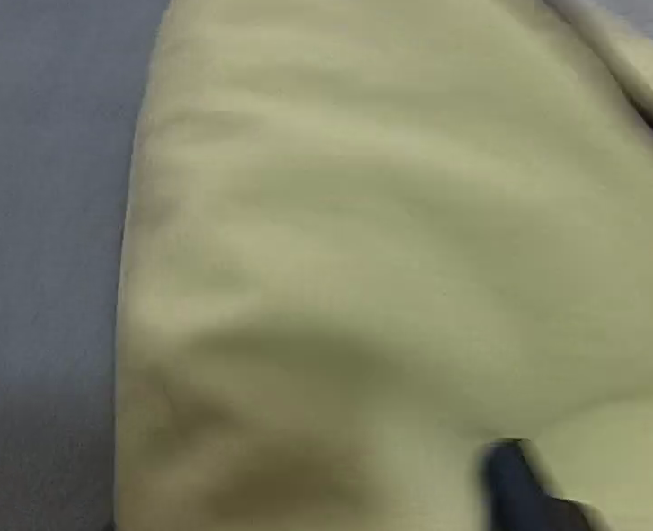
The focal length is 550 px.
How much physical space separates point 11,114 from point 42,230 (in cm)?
6.0

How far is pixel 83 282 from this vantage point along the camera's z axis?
0.145m

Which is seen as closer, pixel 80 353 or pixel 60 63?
pixel 80 353

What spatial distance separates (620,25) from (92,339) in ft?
1.125

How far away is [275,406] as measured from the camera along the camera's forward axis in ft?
0.304

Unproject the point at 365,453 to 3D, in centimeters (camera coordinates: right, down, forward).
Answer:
(0.6, 3.2, 9.0)

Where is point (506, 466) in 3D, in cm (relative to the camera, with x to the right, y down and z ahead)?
(3.2, 3.6, 9.1)

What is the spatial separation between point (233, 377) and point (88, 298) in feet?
0.226

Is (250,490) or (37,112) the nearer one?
(250,490)

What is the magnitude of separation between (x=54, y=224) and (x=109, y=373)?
0.053 m

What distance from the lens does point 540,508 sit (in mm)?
79

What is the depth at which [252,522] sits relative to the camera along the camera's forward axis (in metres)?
0.082

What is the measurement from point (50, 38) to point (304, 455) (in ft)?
0.680

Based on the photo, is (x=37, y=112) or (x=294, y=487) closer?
(x=294, y=487)

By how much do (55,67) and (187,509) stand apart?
0.598 feet

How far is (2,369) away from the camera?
4.99 inches

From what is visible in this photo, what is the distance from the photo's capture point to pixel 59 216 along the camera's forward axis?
0.156 meters

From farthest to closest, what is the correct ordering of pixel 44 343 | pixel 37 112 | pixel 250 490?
1. pixel 37 112
2. pixel 44 343
3. pixel 250 490

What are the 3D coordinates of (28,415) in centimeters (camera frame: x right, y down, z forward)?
(-7.6, 3.6, 12.2)

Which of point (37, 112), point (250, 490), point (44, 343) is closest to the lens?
point (250, 490)

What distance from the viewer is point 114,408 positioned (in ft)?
0.417

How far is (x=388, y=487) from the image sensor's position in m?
0.086

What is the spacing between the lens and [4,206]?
15.5 cm
